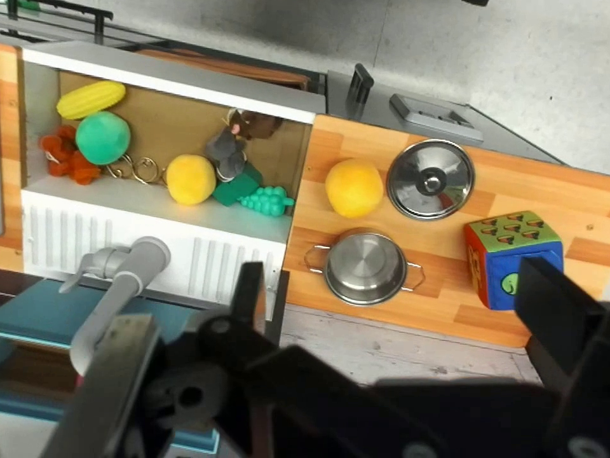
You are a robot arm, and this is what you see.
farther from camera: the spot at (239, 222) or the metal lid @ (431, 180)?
the spot at (239, 222)
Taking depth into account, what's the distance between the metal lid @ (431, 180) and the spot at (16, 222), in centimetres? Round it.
52 centimetres
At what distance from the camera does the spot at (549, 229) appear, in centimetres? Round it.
48 centimetres
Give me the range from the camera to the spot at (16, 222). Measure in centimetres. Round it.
60 centimetres
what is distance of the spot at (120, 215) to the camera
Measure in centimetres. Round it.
58 centimetres
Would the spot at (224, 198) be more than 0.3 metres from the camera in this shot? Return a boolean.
true
